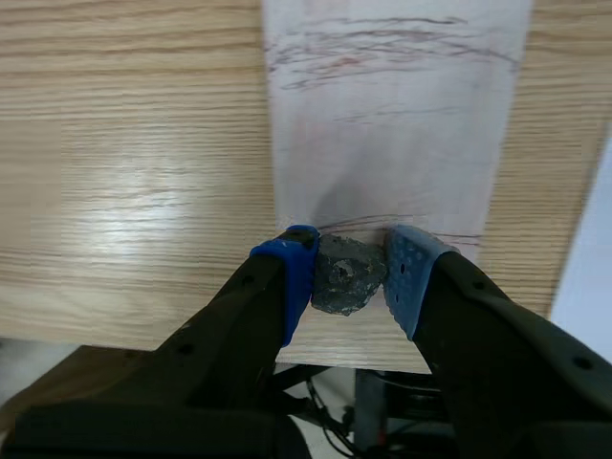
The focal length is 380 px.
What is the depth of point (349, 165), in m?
0.11
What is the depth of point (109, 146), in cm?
12.7
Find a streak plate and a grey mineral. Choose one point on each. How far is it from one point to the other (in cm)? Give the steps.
Streak plate: pixel (392, 135), depth ≈ 10.0 cm
Grey mineral: pixel (342, 279), depth ≈ 12.9 cm
Offset across the image ≈ 4.3 cm
Depth offset = 12.9 - 10.0 = 2.9 cm
Straight-line distance = sqrt(offset across the image^2 + depth offset^2) = sqrt(4.3^2 + 2.9^2) = 5.2 cm
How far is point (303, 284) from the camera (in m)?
0.12
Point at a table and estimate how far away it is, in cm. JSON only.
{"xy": [124, 143], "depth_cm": 12.5}
